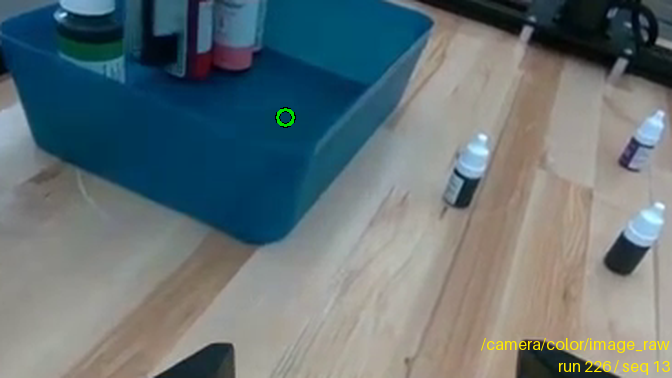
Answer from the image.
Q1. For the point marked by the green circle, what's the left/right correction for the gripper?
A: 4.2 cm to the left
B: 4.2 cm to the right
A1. A

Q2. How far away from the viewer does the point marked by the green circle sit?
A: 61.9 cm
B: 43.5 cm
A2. B

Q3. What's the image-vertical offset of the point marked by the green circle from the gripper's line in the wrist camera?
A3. 1.2 cm up.

